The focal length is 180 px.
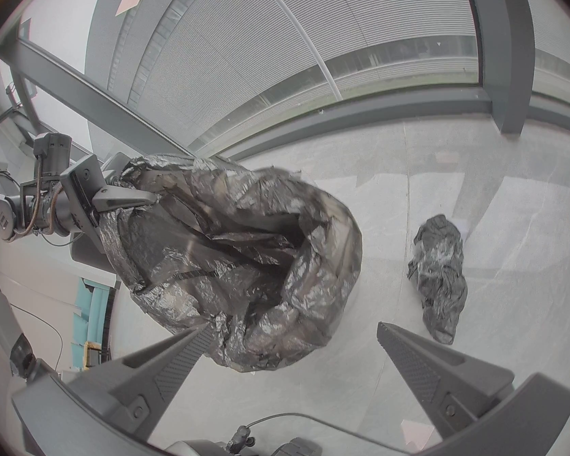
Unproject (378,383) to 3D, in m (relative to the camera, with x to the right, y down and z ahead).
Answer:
(0.160, 0.265, 0.215)

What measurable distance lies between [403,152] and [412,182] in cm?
9.4

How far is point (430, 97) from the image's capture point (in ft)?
1.046

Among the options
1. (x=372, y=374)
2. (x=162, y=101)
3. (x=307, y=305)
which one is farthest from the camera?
(x=162, y=101)

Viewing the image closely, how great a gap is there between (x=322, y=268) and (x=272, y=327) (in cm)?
5.6

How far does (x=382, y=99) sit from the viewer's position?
16.25 inches

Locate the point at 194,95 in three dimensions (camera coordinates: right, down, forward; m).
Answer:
(-0.387, -0.564, 0.602)

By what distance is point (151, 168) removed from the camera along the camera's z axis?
0.498 feet

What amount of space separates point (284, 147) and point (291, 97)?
18.9cm

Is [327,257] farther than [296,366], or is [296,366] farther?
[296,366]

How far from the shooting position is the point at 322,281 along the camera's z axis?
0.118m

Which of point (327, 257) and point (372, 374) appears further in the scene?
point (372, 374)

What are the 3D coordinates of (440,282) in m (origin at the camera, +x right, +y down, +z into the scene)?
(0.203, 0.069, 0.177)

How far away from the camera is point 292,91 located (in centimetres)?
52.3

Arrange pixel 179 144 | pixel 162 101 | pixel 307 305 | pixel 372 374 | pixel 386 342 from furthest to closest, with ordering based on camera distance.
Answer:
pixel 179 144 → pixel 162 101 → pixel 372 374 → pixel 307 305 → pixel 386 342

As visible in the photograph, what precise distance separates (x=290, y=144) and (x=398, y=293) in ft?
2.021

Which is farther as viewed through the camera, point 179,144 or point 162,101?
point 179,144

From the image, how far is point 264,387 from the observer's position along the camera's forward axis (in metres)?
0.323

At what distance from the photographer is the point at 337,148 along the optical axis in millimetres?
501

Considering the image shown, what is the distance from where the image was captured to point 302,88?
50.3cm

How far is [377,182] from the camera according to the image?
1.244 ft

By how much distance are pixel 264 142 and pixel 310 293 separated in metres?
0.717

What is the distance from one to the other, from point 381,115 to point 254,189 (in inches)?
20.44
